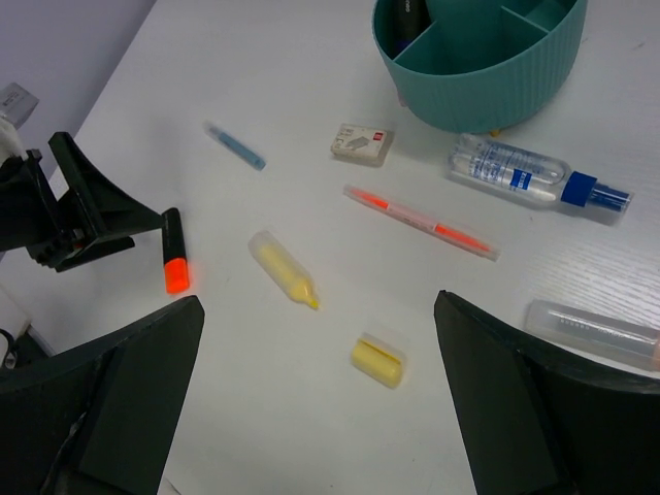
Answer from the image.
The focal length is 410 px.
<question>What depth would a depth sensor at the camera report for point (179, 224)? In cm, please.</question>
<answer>Relative to the camera, point (179, 224) sits at a depth of 46.9 centimeters.</answer>
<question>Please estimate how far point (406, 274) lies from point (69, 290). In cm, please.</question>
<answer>Going straight from point (406, 274) to point (69, 290) covers 45.2 centimeters.</answer>
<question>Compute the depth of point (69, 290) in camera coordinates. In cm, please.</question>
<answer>The camera's distance to point (69, 290) comes out to 53.2 centimeters.</answer>
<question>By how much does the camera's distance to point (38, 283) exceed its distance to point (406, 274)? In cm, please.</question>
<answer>From the camera, point (38, 283) is more distant than point (406, 274) by 22.7 centimeters.</answer>
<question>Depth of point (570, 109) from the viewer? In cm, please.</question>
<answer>The estimated depth of point (570, 109) from the camera is 32.4 centimeters.</answer>
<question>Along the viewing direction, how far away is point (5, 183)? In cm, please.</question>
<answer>As far as I can tell, point (5, 183) is 32.6 centimeters from the camera.</answer>
